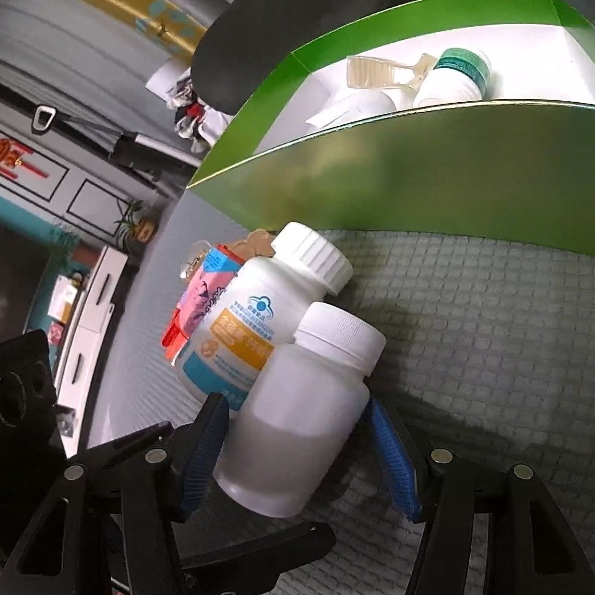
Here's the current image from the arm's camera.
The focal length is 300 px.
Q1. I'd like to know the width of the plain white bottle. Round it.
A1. 0.04 m

